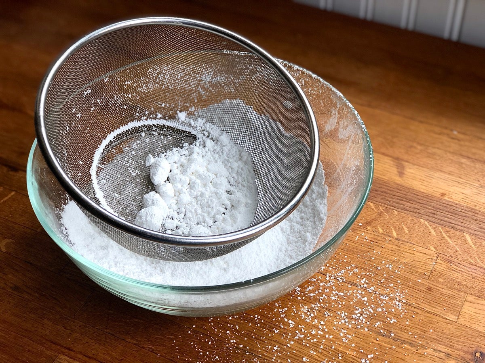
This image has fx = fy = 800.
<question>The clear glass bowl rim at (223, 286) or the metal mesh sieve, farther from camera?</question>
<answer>the metal mesh sieve</answer>
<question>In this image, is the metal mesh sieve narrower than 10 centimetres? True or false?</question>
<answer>false</answer>
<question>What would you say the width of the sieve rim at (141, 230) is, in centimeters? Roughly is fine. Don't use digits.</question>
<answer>nineteen centimetres</answer>
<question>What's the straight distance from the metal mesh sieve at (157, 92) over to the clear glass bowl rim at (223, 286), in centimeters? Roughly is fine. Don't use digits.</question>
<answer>twenty-five centimetres</answer>
